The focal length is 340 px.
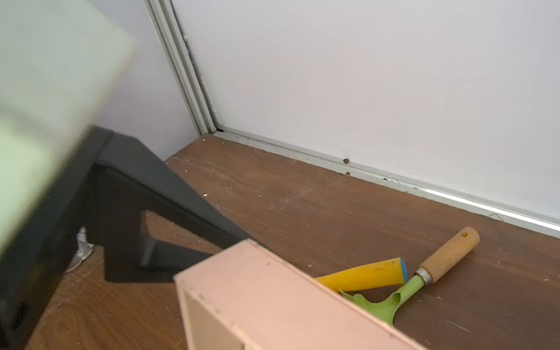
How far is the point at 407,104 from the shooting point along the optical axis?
438 mm

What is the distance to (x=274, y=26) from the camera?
531 mm

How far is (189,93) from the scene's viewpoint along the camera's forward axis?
735 millimetres

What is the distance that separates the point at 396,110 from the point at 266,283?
1.310 ft

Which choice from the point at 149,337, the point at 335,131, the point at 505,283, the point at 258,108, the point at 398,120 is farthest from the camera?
the point at 258,108

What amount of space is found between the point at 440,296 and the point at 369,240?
114mm

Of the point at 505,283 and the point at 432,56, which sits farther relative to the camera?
the point at 432,56

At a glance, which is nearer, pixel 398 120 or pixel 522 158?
pixel 522 158

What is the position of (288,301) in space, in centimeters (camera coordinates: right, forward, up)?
(0.3, 9.6, -3.4)

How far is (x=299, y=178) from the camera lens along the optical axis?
22.98 inches

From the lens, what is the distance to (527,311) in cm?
31.3

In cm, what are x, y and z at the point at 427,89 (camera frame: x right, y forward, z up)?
(18.0, 41.1, 9.6)

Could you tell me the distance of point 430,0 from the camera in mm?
365

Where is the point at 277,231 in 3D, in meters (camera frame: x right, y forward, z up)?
(0.000, 0.483, -0.076)

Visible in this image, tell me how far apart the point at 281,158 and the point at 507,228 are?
0.382 meters

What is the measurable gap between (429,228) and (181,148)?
535mm

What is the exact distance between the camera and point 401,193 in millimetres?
496

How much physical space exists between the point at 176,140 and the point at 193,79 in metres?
0.120

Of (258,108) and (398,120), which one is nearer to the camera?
(398,120)

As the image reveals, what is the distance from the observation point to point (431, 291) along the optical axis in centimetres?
35.6

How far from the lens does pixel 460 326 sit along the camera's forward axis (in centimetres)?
31.7

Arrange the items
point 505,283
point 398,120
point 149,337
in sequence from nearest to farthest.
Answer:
point 505,283
point 149,337
point 398,120

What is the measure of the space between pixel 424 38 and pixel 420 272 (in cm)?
24.5
